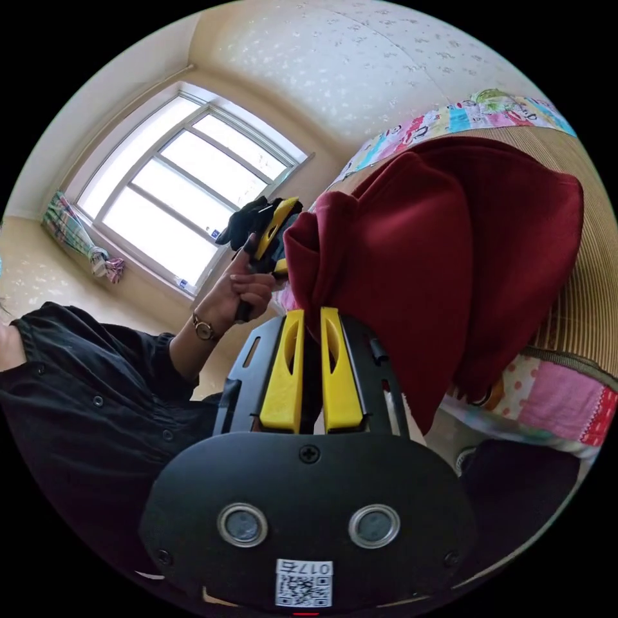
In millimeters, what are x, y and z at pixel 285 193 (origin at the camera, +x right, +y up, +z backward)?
(-203, 1044, -1360)

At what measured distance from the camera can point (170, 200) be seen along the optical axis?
111.5cm

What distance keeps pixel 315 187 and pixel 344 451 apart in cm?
181.0

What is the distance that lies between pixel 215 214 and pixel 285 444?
1.750m

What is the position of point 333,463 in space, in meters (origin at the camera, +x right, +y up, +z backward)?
(0.007, -0.043, -0.042)

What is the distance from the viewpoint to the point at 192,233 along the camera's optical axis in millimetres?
1270

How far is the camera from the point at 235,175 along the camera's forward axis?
127.7 centimetres

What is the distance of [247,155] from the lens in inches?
49.47

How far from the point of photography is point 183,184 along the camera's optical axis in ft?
3.678

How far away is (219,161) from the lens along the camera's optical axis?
1.179m

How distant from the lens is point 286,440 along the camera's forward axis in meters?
0.048

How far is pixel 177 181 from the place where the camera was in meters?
1.087

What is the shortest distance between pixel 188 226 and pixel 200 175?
1.650 ft

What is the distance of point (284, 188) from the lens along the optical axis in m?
1.344

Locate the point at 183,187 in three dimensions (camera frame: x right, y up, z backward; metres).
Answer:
(-1.115, 1.115, -1.128)
